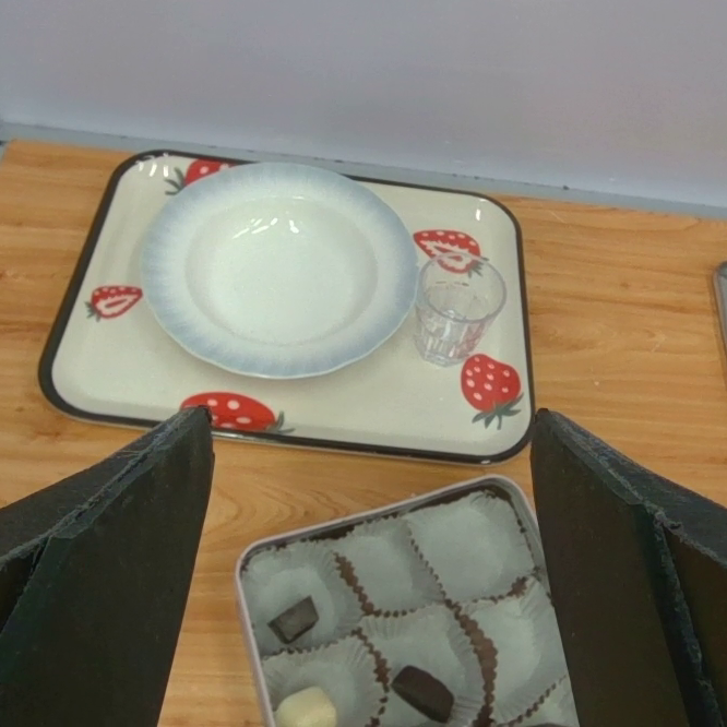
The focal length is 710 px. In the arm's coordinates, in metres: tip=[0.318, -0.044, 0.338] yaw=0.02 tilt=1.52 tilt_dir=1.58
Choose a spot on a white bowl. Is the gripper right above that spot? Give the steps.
White bowl: pixel (279, 266)
Spot straight below the gripper: (298, 699)
Offset right in the picture ≈ -0.038 m
Offset up in the picture ≈ 0.313 m
Picture right, in the arm's axes = (cos(yaw), sin(yaw)) = (cos(0.02), sin(0.02)) = (1.000, 0.020)
Picture up, in the arm's axes = (-sin(yaw), cos(yaw)) = (-0.020, 1.000)
Move = offset right * picture right + offset up * picture up = -0.038 * (1.000, 0.020) + 0.313 * (-0.020, 1.000) = (-0.044, 0.312) m
New position = tip + move = (0.318, -0.044) + (-0.044, 0.312) = (0.274, 0.268) m
Distance to move = sqrt((-0.044)^2 + 0.312^2) = 0.315 m
Lined up (within 0.02 m)? 0.315 >= 0.02, so no
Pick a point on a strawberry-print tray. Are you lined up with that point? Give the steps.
Strawberry-print tray: pixel (395, 406)
Spot straight below the gripper: (298, 699)
Offset right in the picture ≈ 0.058 m
Offset up in the picture ≈ 0.203 m
Picture right, in the arm's axes = (cos(yaw), sin(yaw)) = (cos(0.02), sin(0.02)) = (1.000, 0.020)
Picture up, in the arm's axes = (-sin(yaw), cos(yaw)) = (-0.020, 1.000)
Move = offset right * picture right + offset up * picture up = 0.058 * (1.000, 0.020) + 0.203 * (-0.020, 1.000) = (0.054, 0.204) m
New position = tip + move = (0.318, -0.044) + (0.054, 0.204) = (0.372, 0.160) m
Distance to move = sqrt(0.054^2 + 0.204^2) = 0.211 m
Lined up (within 0.02 m)? 0.211 >= 0.02, so no
